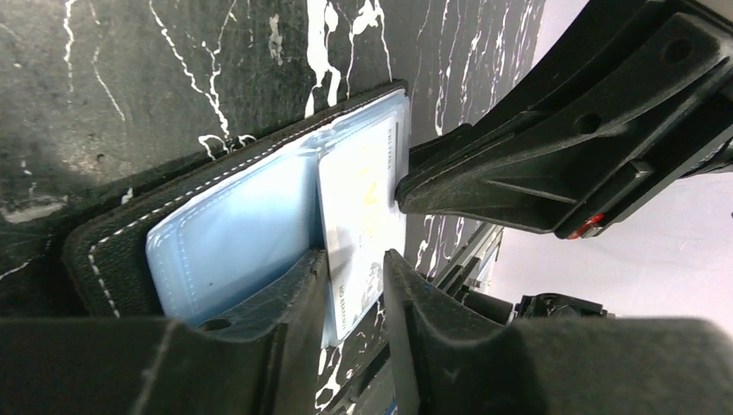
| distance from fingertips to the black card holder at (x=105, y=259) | 0.091m |
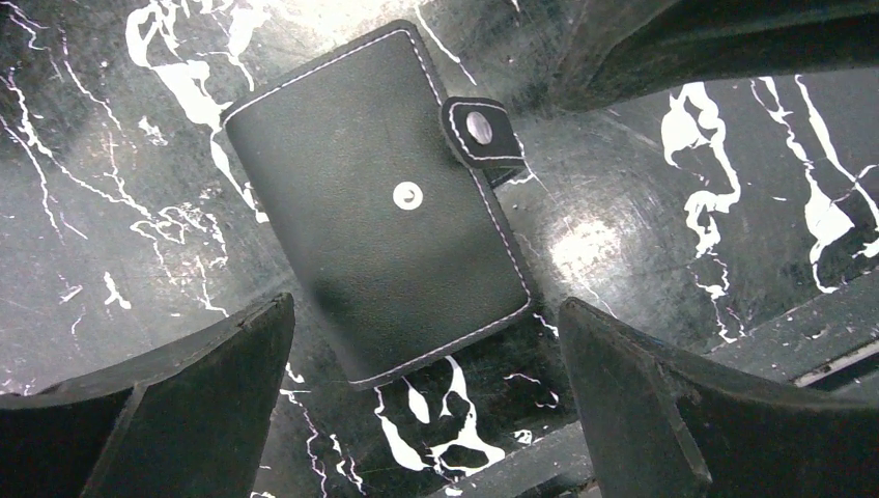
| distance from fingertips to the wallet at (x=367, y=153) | 0.053m |
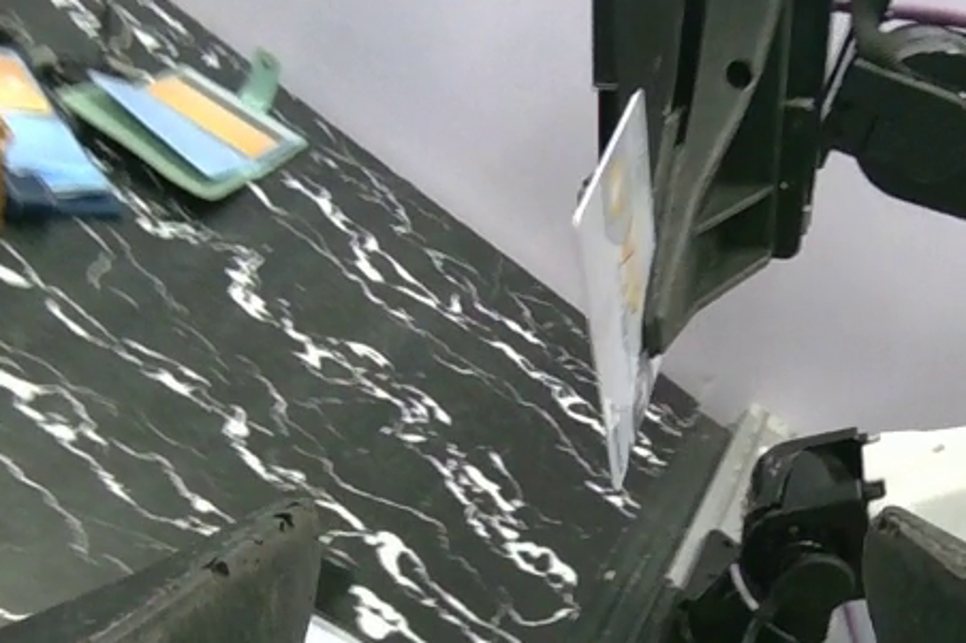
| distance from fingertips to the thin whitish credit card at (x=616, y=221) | 0.082m |
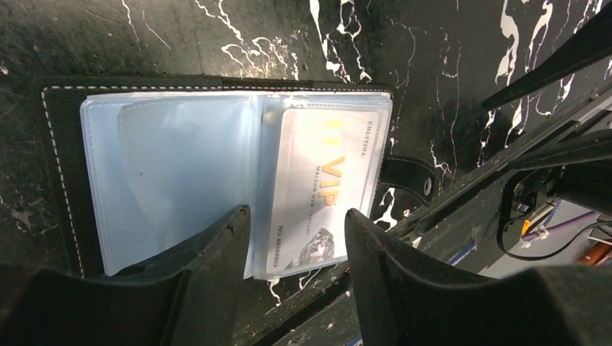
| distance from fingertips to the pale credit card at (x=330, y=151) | 0.034m |
